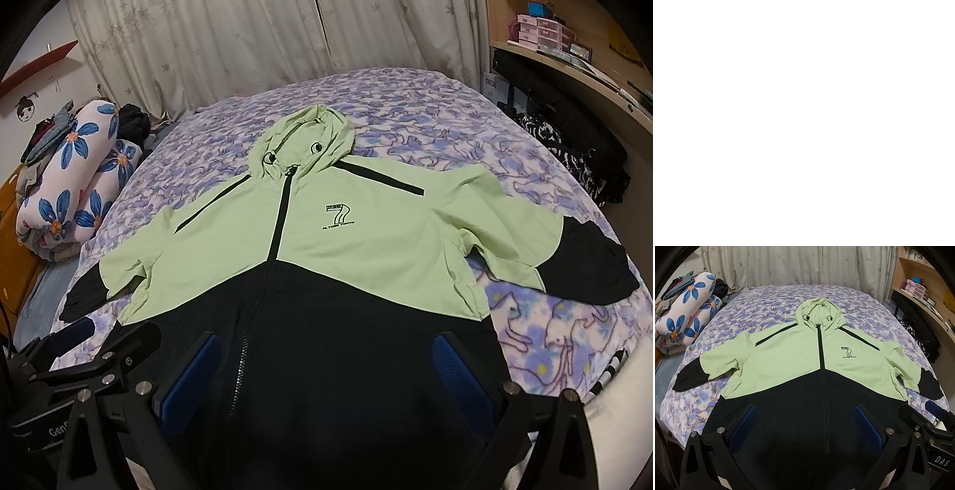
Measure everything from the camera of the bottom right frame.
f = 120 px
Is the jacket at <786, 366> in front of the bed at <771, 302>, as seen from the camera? yep
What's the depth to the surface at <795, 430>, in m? approx. 0.225 m
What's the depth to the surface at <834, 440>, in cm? approx. 20.5 cm
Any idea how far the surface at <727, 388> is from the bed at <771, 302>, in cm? approx. 66.0 cm
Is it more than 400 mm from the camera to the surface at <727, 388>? nope
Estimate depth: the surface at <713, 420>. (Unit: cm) approx. 20.6 cm
